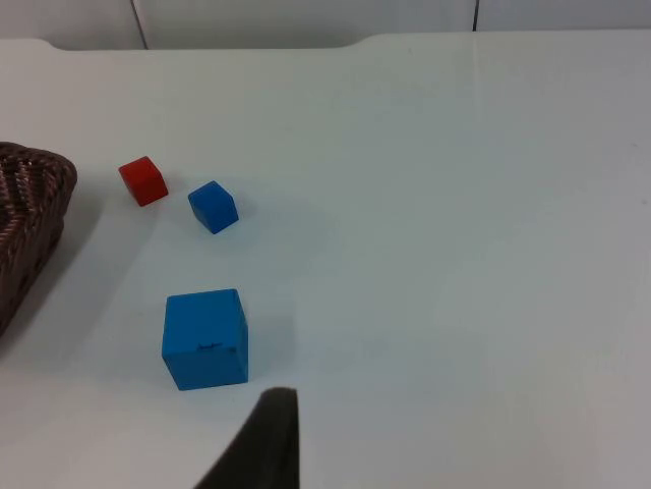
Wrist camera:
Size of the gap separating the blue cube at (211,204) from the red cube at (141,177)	1.8 inches
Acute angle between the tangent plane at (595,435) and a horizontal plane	0°
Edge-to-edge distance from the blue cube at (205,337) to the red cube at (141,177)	6.2 inches
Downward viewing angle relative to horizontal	48°
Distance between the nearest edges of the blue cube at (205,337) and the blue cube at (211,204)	4.1 inches
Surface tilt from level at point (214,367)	90°
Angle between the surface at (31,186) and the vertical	63°
